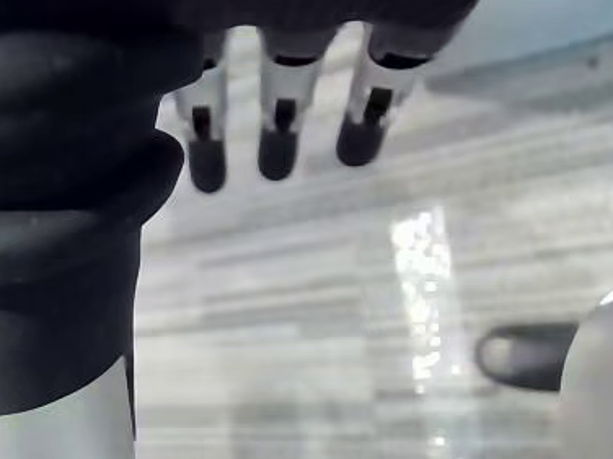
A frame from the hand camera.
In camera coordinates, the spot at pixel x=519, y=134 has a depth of 580 mm.
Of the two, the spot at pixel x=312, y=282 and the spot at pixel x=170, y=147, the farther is the spot at pixel x=312, y=282.
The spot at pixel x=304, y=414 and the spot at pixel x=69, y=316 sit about 598 mm from each other.
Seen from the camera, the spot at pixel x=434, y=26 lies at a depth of 89 mm.
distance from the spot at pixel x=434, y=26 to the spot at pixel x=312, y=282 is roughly 555 mm
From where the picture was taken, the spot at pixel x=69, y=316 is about 62 mm away.
